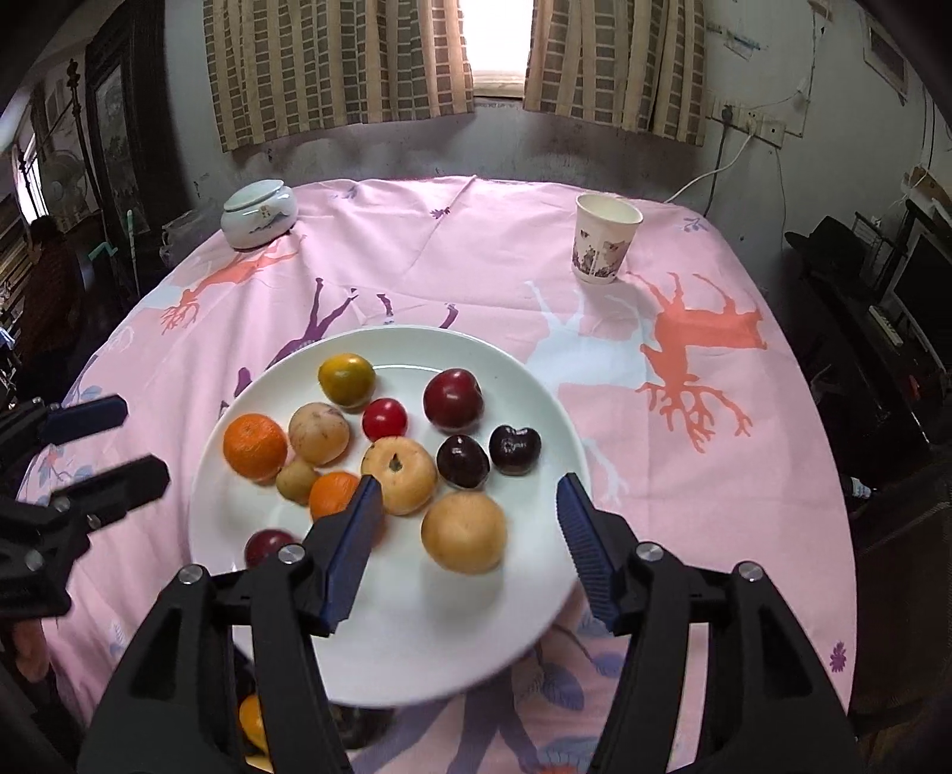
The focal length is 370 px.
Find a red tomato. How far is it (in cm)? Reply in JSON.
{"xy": [385, 417], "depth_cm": 22.8}
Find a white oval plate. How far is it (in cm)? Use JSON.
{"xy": [424, 633], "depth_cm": 16.4}
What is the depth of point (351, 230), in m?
0.47
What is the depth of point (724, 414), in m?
0.25
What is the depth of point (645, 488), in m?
0.22
